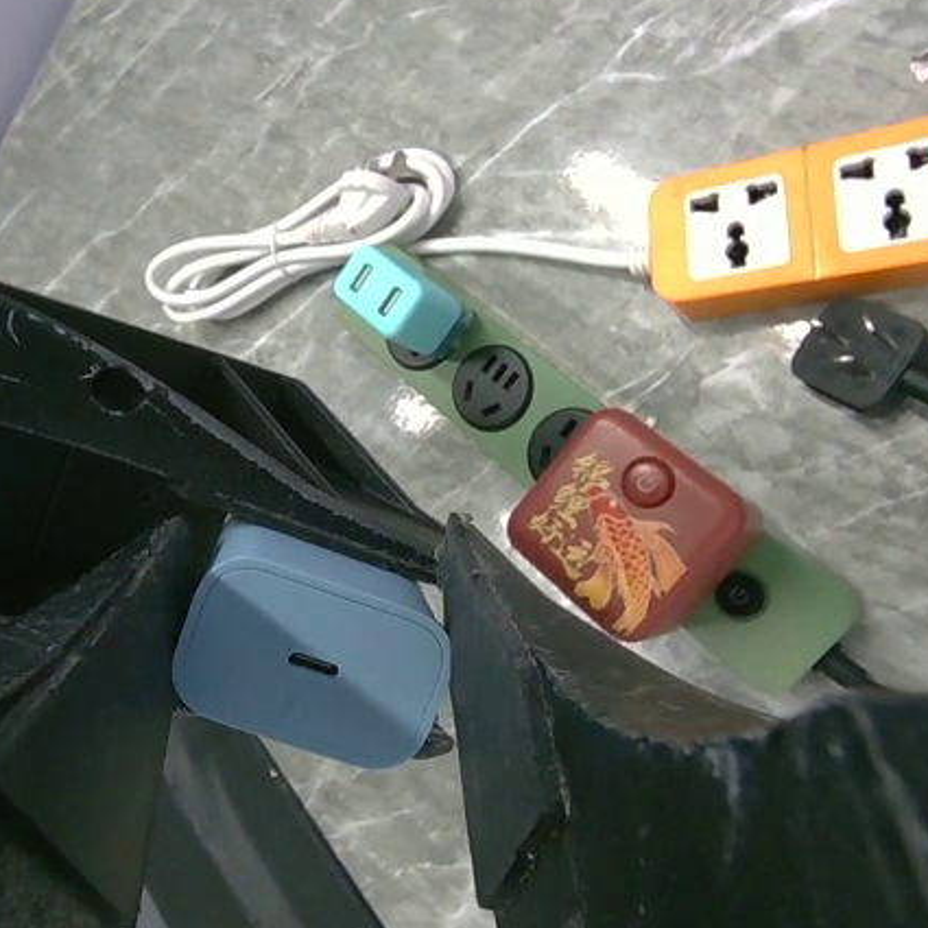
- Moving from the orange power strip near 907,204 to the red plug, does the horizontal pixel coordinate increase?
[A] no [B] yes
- A
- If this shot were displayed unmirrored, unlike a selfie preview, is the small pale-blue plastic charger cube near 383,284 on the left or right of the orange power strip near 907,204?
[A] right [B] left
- B
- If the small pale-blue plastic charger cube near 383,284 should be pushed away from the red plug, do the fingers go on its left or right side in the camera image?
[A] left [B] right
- B
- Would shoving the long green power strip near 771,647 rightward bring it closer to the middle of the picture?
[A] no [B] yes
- A
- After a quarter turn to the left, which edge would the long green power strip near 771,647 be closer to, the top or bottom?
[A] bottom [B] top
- B
